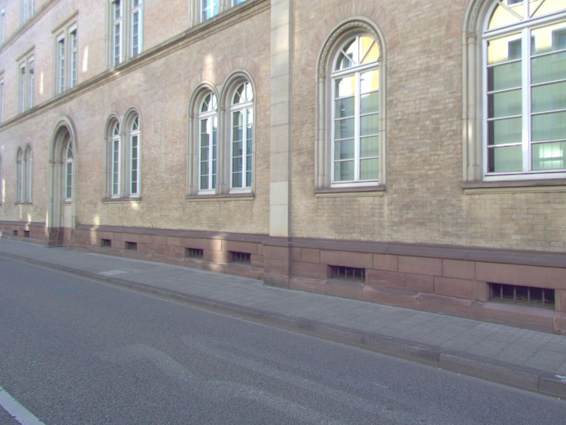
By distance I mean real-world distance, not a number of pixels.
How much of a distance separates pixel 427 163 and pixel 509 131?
4.10 feet

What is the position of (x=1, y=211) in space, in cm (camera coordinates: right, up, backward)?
(-1494, 6, -2596)

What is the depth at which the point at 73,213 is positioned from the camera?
1794cm

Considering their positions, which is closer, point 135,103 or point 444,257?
point 444,257

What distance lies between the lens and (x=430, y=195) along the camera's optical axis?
6.70 metres

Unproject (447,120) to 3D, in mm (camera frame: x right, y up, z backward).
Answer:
(2359, 1278, -6488)

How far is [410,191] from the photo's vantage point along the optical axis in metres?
6.95

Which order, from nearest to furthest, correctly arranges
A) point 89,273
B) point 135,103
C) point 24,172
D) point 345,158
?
point 345,158
point 89,273
point 135,103
point 24,172

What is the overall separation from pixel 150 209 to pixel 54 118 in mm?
9236

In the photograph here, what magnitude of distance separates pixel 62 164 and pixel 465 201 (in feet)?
60.0

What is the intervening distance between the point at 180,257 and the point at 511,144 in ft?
28.3

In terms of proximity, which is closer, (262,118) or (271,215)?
(271,215)

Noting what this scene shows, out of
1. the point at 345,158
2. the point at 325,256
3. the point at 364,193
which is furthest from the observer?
the point at 345,158

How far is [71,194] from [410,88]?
54.5 ft

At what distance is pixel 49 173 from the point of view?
2004cm

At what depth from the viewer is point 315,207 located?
27.5 feet

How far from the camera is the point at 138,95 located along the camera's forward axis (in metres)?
14.3

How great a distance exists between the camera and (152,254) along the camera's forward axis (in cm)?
1342

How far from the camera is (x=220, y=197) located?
11.0 m

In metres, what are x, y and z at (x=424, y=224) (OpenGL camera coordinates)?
(2.08, -0.18, -6.74)

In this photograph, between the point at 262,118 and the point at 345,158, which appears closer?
the point at 345,158

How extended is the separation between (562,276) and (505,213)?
3.33ft

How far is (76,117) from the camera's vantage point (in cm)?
1808
